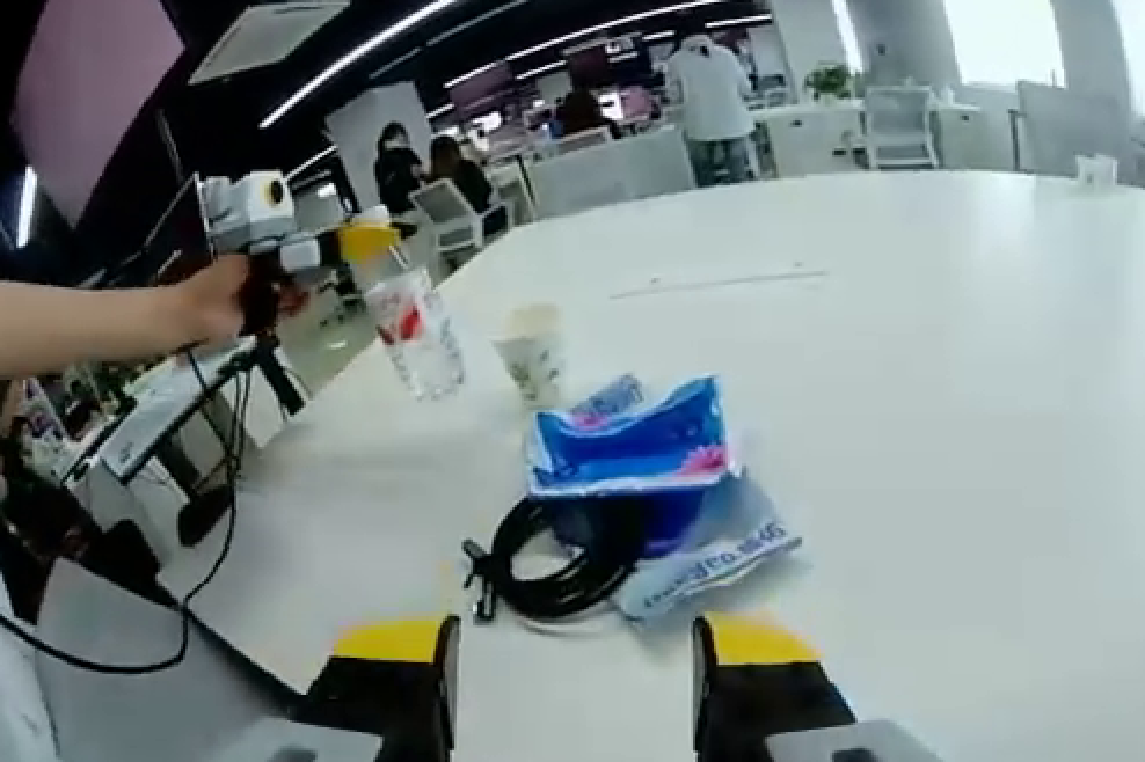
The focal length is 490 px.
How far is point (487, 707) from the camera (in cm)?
22.9
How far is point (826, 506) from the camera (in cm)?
27.0
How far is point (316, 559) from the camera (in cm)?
37.7
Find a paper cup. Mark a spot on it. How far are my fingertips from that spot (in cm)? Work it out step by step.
Where the fingertips would meet: at (610, 604), depth ≈ 12.8 cm
Paper cup: at (529, 341), depth ≈ 41.9 cm
Ahead = object depth − fingertip depth = 41.9 − 12.8 = 29.1 cm
Right of the fingertips ≈ -4.6 cm
Down from the fingertips ≈ -11.1 cm
Straight-line distance = √(ahead² + right² + down²) = √(29.1² + (-4.6)² + (-11.1)²) = 31.5 cm
